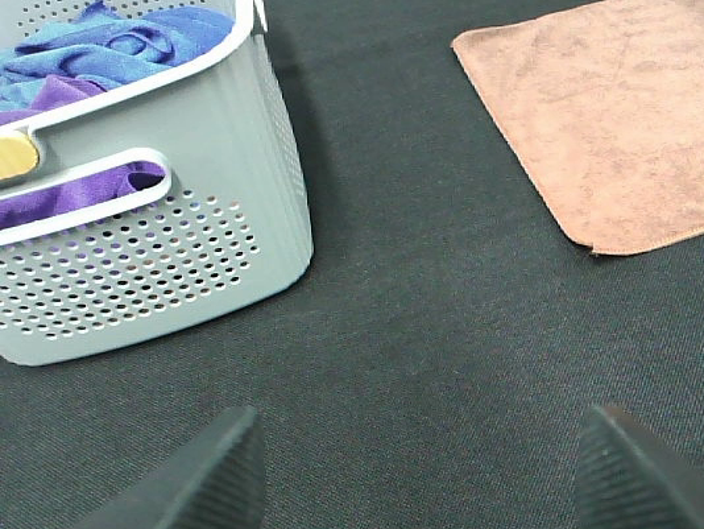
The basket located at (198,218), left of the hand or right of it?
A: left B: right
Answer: A
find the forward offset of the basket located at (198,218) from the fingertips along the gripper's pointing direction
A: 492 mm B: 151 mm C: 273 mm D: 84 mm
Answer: C
